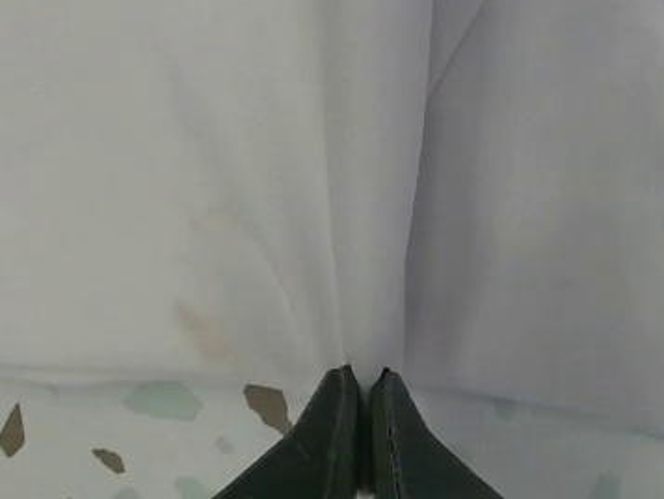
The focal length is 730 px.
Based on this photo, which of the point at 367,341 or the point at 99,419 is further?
the point at 99,419

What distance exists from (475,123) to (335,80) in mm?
31

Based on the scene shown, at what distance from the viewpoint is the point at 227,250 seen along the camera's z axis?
6.77 inches

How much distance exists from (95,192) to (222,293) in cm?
3.9

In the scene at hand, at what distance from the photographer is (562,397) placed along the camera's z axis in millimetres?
163

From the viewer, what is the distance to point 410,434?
104mm

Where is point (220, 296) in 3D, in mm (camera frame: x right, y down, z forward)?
(-26, 11, 176)

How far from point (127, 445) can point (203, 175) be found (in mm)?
82

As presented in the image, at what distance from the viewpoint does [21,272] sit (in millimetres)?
190

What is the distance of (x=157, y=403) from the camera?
0.639ft

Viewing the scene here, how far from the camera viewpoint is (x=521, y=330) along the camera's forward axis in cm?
16.1

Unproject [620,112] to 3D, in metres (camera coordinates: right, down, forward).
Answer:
(0.057, -0.027, 0.145)

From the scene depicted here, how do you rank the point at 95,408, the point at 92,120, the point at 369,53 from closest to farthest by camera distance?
the point at 369,53, the point at 92,120, the point at 95,408

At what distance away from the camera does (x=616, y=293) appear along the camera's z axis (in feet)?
0.50

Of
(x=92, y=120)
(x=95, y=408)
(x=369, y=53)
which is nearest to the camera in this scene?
(x=369, y=53)

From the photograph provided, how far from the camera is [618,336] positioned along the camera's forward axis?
0.512 feet

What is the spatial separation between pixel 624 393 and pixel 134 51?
0.13m

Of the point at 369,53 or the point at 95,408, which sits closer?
the point at 369,53

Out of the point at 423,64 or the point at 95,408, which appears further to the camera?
the point at 95,408

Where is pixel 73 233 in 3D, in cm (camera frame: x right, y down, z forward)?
(-6.3, -0.4, 18.4)

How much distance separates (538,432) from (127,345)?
10.4 centimetres

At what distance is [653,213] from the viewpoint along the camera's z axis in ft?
0.48
